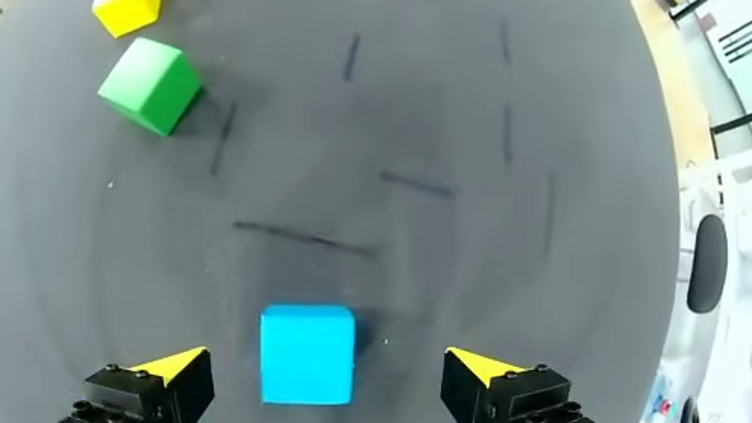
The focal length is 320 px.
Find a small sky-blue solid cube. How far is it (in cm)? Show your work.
Location: (307, 338)
Edges: (261, 354), (354, 354)
Size in the image = 354 − 261 = 93 px
True size ≈ 2.9 cm
Depth = focal length × true size / size in the image = 320 × 2.9 / 93 = 10.0 cm
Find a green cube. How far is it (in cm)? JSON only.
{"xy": [152, 85], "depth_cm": 9.6}
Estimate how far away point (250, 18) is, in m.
0.13
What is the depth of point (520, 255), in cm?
13.5
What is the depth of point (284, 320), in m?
0.10
